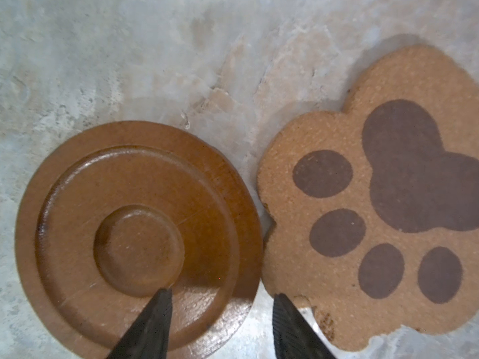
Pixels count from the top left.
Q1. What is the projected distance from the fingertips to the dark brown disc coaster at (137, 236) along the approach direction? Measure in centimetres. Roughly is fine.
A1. 2cm

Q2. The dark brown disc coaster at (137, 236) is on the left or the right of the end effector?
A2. left

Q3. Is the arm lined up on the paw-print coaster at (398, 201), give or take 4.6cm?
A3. no

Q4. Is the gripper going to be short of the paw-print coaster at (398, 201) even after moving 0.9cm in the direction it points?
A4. yes

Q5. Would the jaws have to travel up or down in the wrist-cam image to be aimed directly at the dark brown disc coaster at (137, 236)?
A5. up

